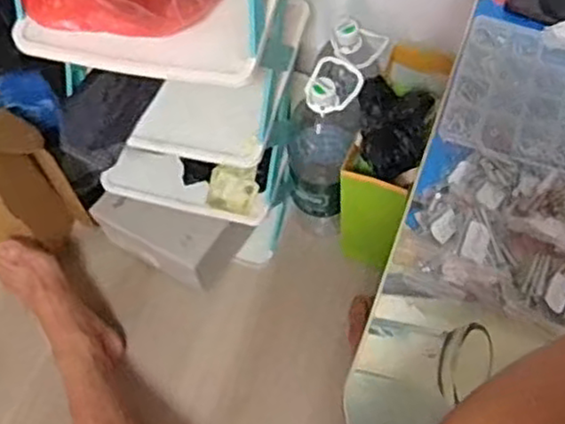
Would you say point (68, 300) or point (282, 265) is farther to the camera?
point (282, 265)

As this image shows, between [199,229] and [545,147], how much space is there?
54.4 cm

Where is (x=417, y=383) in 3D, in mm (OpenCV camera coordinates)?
(98, 124, 489)

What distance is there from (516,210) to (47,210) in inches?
29.27

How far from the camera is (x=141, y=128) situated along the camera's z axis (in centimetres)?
85.5

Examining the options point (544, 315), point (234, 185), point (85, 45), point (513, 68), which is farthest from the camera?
point (234, 185)

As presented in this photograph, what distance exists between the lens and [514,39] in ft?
2.011

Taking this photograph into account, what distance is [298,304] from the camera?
108.5cm

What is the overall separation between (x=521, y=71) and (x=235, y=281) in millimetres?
590

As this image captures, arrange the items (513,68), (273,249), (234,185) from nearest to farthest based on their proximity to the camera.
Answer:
(513,68), (234,185), (273,249)

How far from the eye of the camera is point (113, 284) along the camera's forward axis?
3.617 feet

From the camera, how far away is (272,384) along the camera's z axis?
1.003 m

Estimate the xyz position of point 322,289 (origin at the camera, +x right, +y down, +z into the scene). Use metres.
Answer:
(0.065, 0.123, 1.106)

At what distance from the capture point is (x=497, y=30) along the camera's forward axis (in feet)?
2.027

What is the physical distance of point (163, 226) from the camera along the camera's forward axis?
1.011 m

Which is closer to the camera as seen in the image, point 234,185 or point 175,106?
point 175,106

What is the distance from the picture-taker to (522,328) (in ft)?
1.621

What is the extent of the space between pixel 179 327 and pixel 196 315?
30mm

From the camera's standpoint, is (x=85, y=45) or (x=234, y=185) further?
(x=234, y=185)

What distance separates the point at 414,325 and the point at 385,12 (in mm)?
590

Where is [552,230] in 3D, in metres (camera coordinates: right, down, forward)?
(0.211, 0.014, 0.521)

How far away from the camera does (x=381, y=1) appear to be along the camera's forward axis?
3.177ft

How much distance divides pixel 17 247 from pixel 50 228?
78mm
